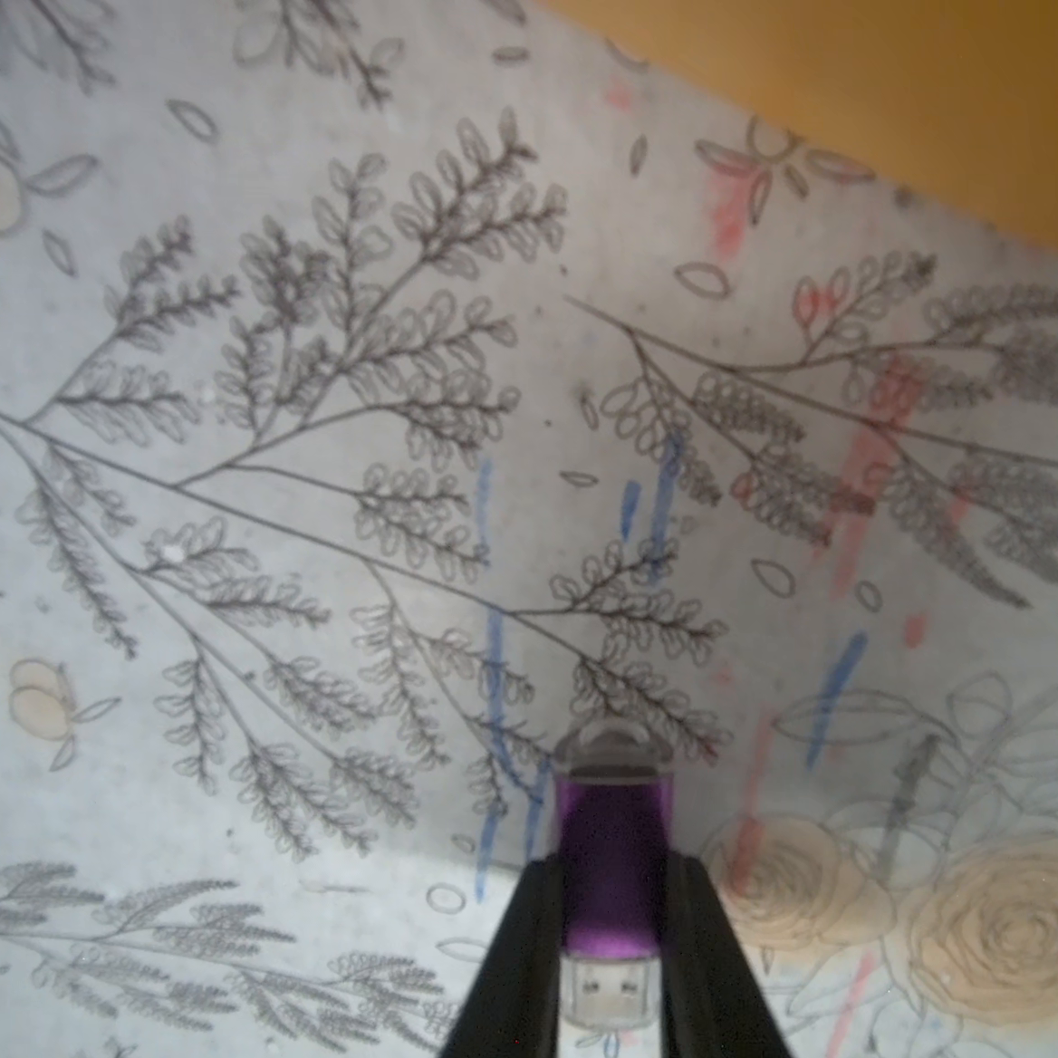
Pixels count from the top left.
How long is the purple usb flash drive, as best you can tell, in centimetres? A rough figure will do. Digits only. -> 5
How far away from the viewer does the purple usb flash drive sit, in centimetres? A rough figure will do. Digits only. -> 9
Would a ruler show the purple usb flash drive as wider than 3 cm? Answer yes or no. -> No.
